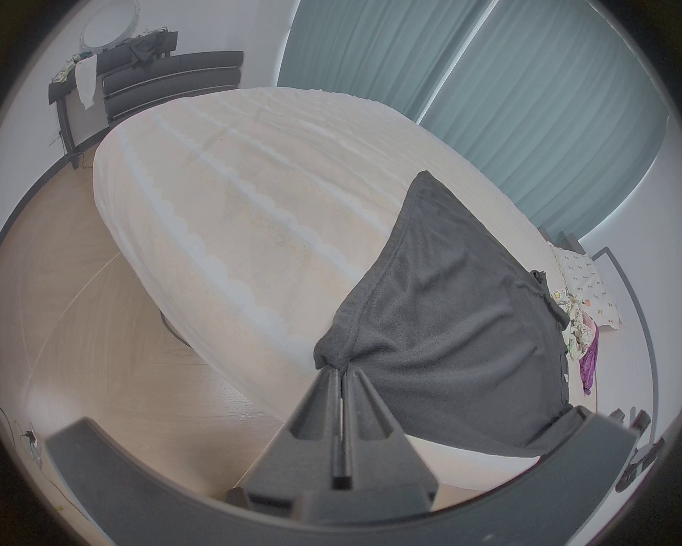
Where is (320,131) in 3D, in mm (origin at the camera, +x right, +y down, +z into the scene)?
(-39, -275, 304)

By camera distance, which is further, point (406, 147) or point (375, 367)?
point (406, 147)

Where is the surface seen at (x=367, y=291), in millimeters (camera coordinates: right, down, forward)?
(22, 15, 149)

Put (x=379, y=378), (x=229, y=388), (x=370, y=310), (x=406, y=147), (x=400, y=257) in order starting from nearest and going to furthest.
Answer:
1. (x=379, y=378)
2. (x=370, y=310)
3. (x=400, y=257)
4. (x=229, y=388)
5. (x=406, y=147)

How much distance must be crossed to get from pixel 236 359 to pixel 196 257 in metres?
0.08

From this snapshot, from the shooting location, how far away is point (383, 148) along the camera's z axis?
36.5 centimetres

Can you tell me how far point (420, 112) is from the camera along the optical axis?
3.596 ft

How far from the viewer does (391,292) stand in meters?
0.15

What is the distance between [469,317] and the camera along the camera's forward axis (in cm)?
17.4

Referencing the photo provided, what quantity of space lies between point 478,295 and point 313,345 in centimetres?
21.4

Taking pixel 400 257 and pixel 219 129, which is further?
pixel 219 129

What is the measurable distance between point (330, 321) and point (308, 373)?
0.128 feet

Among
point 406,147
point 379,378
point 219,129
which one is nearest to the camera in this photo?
point 379,378

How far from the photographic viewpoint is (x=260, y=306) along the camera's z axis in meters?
0.12

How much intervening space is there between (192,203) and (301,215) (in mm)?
106

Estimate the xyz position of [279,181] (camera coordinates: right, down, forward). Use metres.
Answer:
(-0.068, -0.101, 0.186)

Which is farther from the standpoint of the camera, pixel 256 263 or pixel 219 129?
pixel 219 129

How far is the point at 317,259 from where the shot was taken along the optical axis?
5.99 inches

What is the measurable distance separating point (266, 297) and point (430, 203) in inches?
11.22

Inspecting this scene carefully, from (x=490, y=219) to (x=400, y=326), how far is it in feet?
1.61

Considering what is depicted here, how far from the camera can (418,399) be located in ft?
0.39

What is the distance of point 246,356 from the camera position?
11.2cm

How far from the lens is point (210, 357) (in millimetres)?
125
